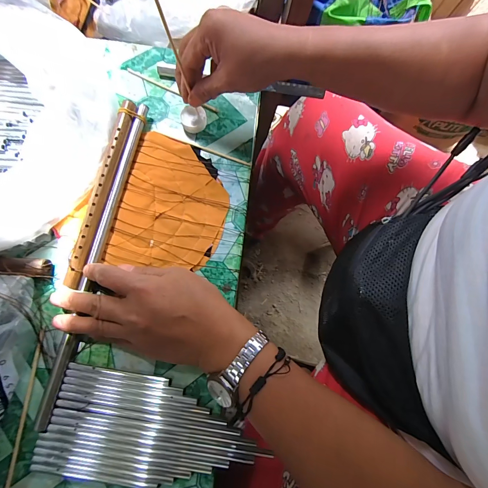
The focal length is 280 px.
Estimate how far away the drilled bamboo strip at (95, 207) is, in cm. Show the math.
Endpoints: (131, 101), (68, 287)
Real span ~ 21.1 cm
Span in pixels = sqrt((131 - 68)**2 + (287 - 101)**2) = 196 px
Depth = focal length * real span / span in pixels = 280 * 21.1 / 196 = 30.1 cm
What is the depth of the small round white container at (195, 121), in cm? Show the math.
Endpoints: (192, 106), (192, 134)
Real span ~ 3.3 cm
Span in pixels = 134 - 106 = 28 px
Depth = focal length * real span / span in pixels = 280 * 3.3 / 28 = 33.0 cm
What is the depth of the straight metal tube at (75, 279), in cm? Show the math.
Endpoints: (134, 102), (35, 429)
Real span ~ 35.5 cm
Span in pixels = sqrt((134 - 35)**2 + (429 - 102)**2) = 342 px
Depth = focal length * real span / span in pixels = 280 * 35.5 / 342 = 29.1 cm
